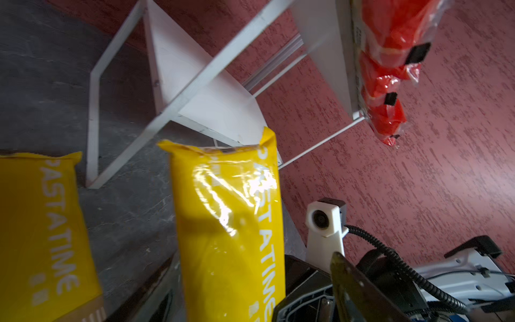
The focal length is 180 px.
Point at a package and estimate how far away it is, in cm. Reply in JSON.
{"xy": [224, 180], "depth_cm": 10.8}
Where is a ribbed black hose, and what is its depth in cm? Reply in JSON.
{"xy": [406, 272], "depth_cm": 21.7}
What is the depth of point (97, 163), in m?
0.249
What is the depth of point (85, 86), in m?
0.289
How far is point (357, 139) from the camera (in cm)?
69.5
